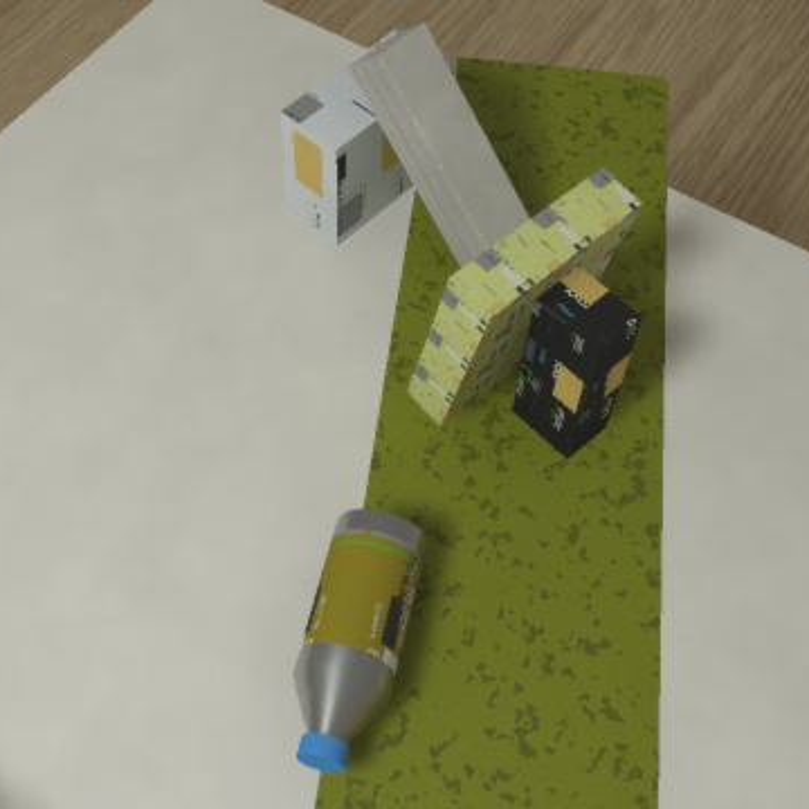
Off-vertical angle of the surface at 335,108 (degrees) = 90
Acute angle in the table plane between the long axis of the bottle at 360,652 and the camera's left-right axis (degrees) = 77
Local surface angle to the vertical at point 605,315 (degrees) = 90
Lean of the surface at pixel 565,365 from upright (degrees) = 0
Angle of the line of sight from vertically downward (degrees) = 33
